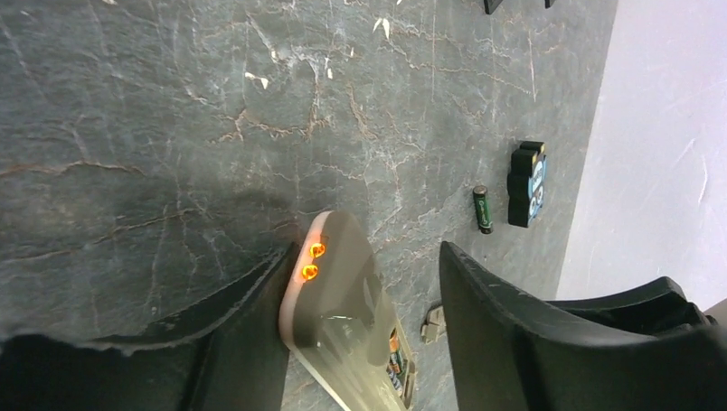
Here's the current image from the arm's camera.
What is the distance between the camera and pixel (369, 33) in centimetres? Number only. 16.5
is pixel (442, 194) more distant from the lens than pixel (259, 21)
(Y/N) Y
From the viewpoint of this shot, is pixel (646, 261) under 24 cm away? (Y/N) N
